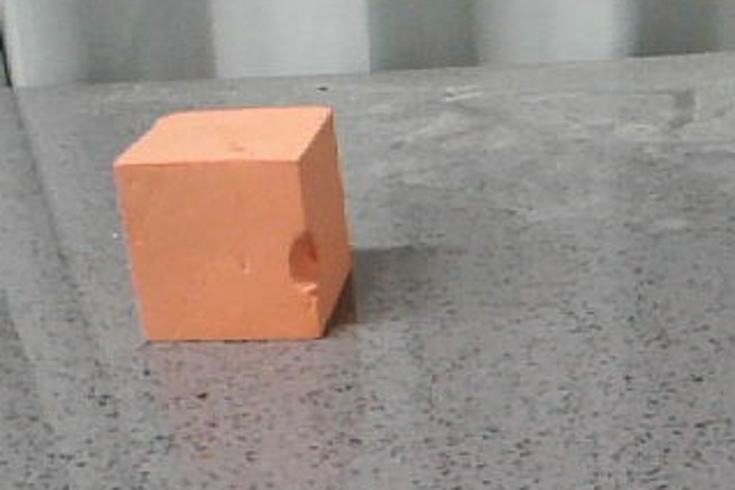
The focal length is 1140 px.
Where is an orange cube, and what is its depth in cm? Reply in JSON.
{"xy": [234, 223], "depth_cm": 36.0}
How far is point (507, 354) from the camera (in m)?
0.359
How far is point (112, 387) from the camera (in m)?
0.354
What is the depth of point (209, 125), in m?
0.387
